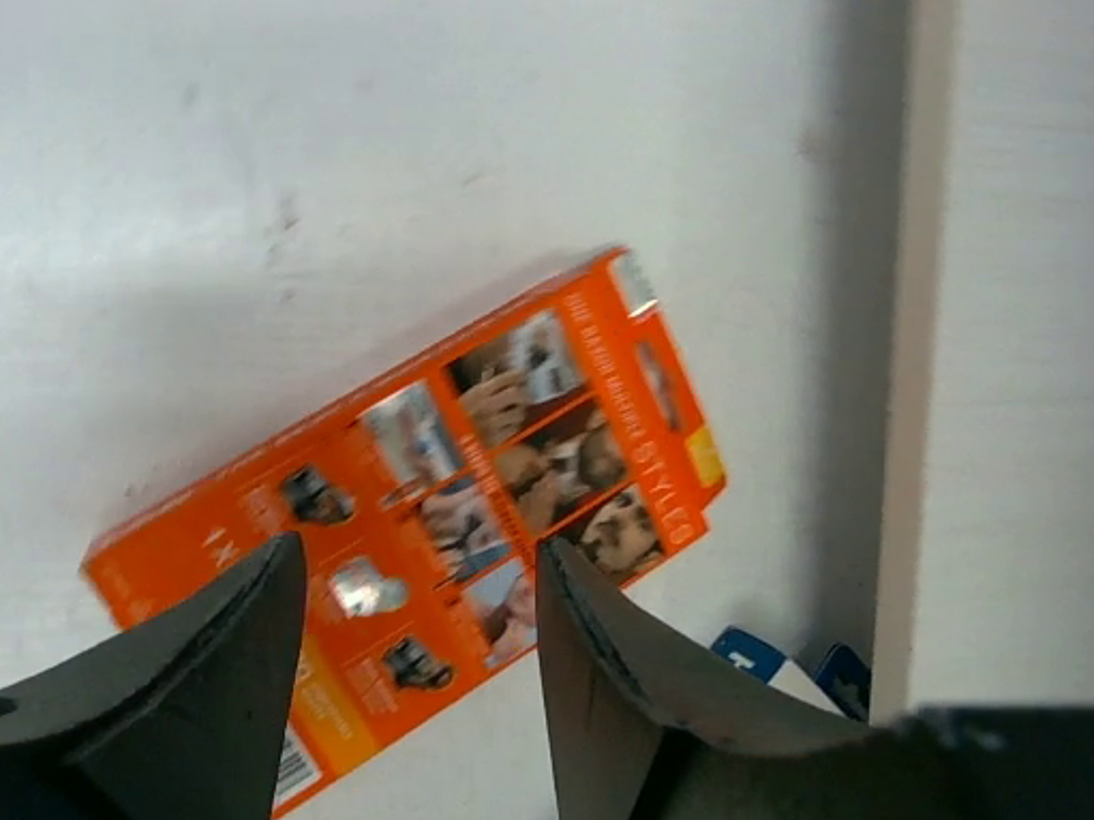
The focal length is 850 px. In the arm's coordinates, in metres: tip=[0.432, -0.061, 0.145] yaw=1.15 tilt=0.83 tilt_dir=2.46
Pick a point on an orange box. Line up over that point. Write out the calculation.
Orange box: at (549, 422)
Going straight down, the gripper lands at: (344, 480)
Gap right in the picture ≈ 0.064 m
Gap up in the picture ≈ 0.017 m
Picture right, in the arm's axes = (cos(yaw), sin(yaw)) = (cos(1.15), sin(1.15)) = (0.408, 0.913)
Picture up, in the arm's axes = (-sin(yaw), cos(yaw)) = (-0.913, 0.408)
Move = gap right × picture right + gap up × picture up = 0.064 × (0.408, 0.913) + 0.017 × (-0.913, 0.408) = (0.011, 0.065) m
New position = tip + move = (0.432, -0.061) + (0.011, 0.065) = (0.443, 0.004) m
Length of the move = √(0.011² + 0.065²) = 0.066 m
Lined up already (within 0.02 m)? 0.066 ≥ 0.02, so no
